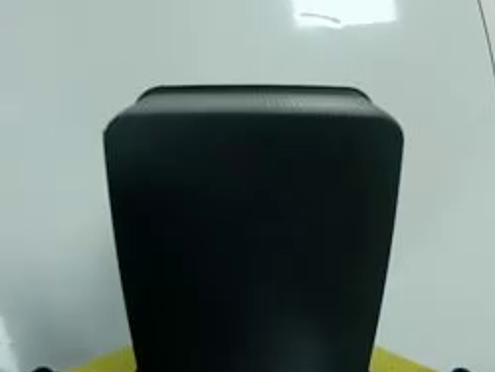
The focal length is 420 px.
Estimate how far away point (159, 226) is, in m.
0.072
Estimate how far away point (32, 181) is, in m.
0.174
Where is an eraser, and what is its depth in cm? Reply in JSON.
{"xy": [254, 291], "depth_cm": 7.6}
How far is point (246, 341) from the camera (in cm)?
8.0
